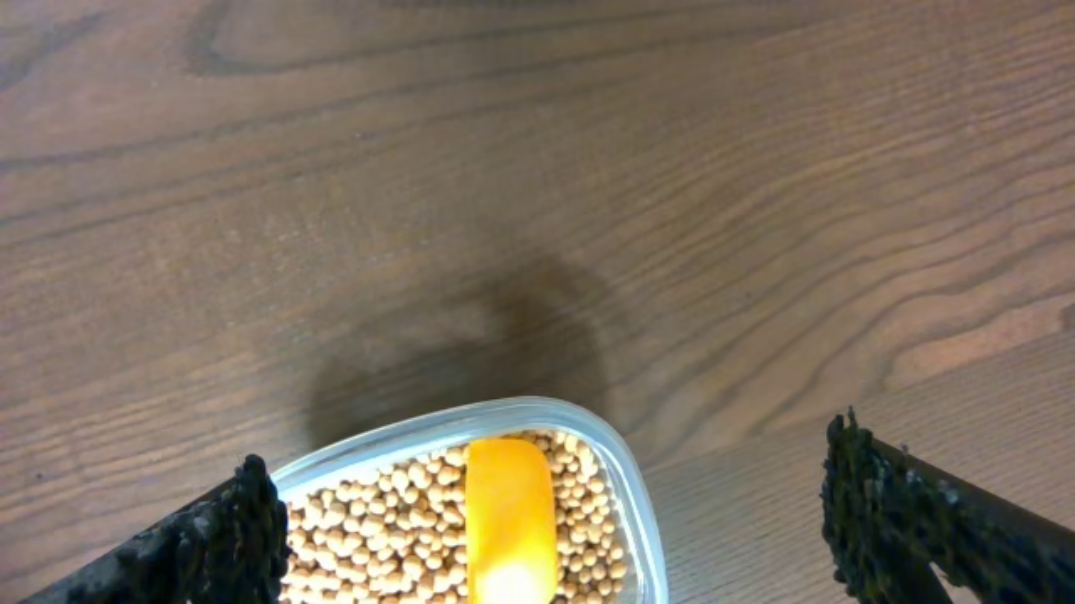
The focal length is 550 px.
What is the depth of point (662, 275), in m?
0.281
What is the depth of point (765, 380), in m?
0.289
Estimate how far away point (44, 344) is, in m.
0.253
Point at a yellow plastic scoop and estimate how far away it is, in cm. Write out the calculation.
Pixel: (513, 567)
Edge pixels: (466, 521), (555, 521)
Apparent size = 555 - 466 = 89 px
Real size ≈ 3.2 cm
Distance = focal length × real size / apparent size = 550 × 3.2 / 89 = 19.8 cm
